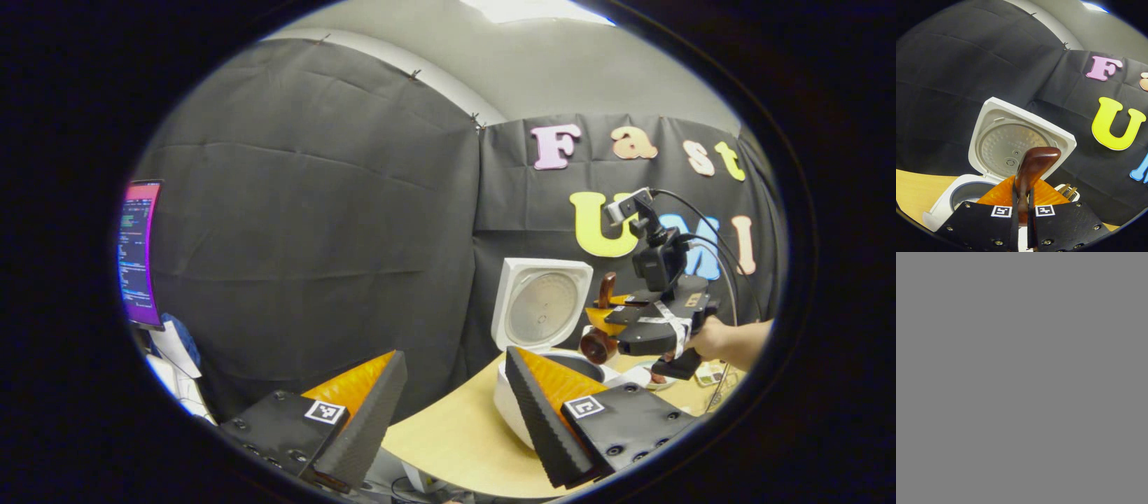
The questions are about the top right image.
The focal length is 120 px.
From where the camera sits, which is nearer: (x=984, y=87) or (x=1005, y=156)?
(x=1005, y=156)

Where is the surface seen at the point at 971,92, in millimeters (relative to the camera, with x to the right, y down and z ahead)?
(-315, -246, 630)

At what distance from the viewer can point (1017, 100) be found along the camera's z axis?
87.9 centimetres

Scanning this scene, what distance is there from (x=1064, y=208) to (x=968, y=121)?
2.484 ft

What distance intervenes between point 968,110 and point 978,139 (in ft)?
1.689

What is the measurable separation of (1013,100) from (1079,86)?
53.6cm

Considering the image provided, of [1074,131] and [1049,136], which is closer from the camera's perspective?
[1049,136]

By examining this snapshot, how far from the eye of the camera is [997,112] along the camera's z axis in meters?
0.216

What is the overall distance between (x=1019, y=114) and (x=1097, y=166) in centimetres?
60.9

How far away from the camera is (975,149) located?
25.5 cm

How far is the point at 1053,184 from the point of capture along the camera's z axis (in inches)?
24.54

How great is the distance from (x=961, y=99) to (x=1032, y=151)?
68.1 centimetres

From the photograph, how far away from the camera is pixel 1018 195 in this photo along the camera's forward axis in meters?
0.094

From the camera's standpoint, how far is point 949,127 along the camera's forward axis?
62.6 cm

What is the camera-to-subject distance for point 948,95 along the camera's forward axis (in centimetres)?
53.7

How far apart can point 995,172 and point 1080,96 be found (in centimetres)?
77.0

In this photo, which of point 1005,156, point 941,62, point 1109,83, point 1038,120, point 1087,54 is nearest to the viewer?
point 1038,120

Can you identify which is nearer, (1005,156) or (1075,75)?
(1005,156)

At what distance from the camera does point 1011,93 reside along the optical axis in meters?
0.816

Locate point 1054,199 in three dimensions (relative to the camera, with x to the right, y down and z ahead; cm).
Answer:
(3.0, 7.8, 8.0)

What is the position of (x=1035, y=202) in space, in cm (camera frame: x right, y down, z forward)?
(1.2, 7.8, 7.8)

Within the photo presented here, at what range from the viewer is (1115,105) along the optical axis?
52.3cm

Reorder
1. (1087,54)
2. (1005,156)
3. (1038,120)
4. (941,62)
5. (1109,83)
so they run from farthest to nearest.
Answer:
(1087,54) > (1109,83) > (941,62) > (1005,156) > (1038,120)
